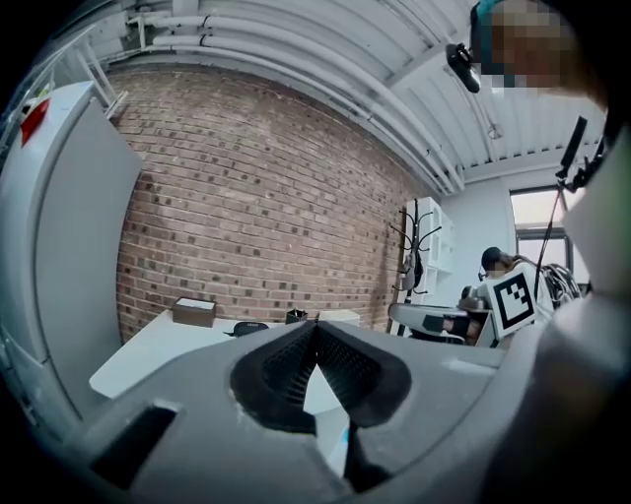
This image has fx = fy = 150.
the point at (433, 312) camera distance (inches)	5.7
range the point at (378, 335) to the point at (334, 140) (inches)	54.2
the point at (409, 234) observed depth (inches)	52.6
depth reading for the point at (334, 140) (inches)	42.1
